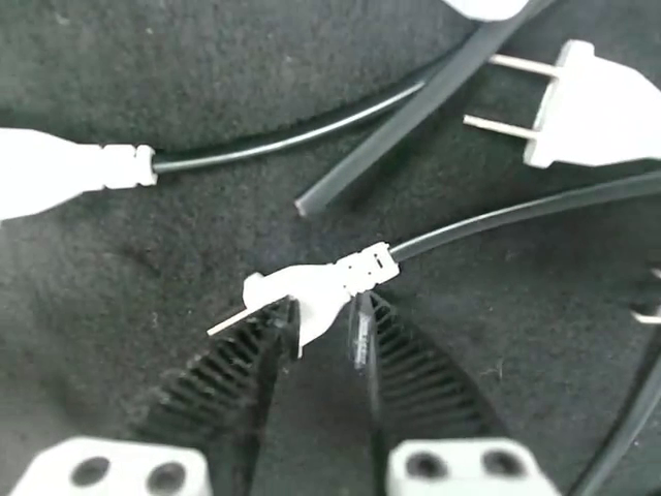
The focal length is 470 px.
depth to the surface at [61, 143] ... 0.10 m
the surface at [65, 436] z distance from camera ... 0.15 m
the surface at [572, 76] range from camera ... 0.09 m
